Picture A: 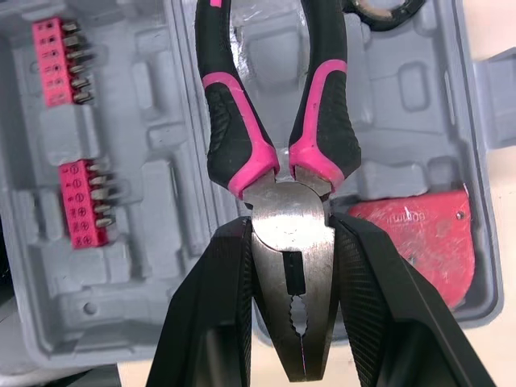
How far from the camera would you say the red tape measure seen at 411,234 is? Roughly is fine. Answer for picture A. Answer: Depth: 153 mm.
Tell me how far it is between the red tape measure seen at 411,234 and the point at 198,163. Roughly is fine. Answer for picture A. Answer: My estimate is 113 mm.
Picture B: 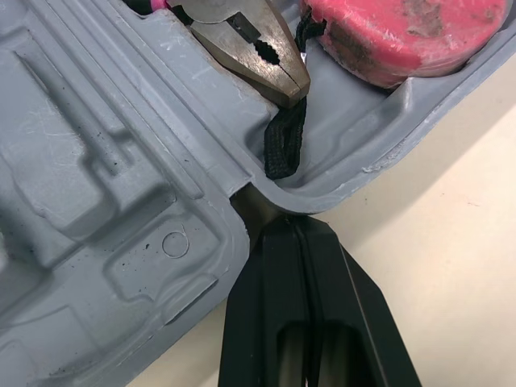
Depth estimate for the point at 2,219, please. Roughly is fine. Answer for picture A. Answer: Somewhere near 167 mm.
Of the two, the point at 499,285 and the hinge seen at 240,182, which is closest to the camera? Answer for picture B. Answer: The hinge seen at 240,182 is nearer the lens.
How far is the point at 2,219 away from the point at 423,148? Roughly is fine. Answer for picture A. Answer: Close to 226 mm.
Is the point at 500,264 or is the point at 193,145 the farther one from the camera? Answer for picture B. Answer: The point at 500,264 is farther.
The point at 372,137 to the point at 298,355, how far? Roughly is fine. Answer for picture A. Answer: I'd say 117 mm.
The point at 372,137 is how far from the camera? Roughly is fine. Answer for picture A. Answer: The depth is 164 mm.
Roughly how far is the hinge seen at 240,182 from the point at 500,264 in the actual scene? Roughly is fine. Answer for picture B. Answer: I'd say 97 mm.
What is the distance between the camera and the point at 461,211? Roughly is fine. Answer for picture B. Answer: Depth: 115 mm.
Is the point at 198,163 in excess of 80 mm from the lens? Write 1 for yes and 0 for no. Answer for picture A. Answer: 1
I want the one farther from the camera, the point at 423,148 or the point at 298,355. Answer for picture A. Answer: The farther one is the point at 423,148.
